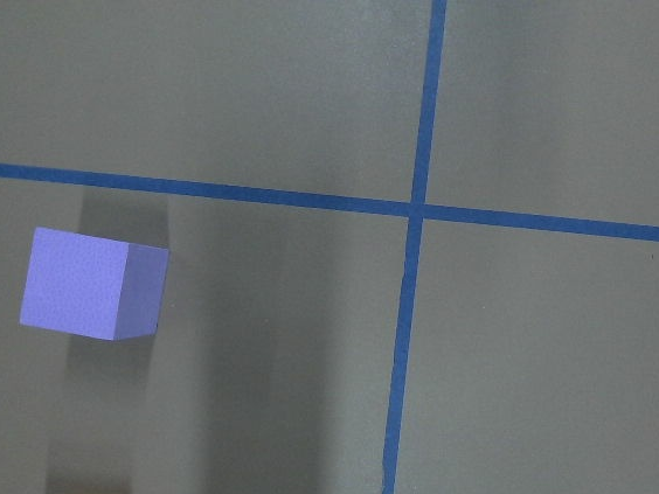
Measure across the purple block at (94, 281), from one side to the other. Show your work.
Real span ≈ 6.0 cm
Opposite edges: (85, 336), (103, 238)
Span in the image = √((103 − 85)² + (336 − 238)²) = 100 px
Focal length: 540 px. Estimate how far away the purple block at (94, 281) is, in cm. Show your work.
Depth = focal length × real span ÷ span in the image = 540 × 6.0 ÷ 100 = 32.4 cm
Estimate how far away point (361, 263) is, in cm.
37.9
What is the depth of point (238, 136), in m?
0.384
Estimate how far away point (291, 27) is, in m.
0.382
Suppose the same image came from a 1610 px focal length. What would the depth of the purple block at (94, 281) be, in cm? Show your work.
Depth = focal length × real span ÷ span in the image = 1610 × 6.0 ÷ 100 = 96.6 cm
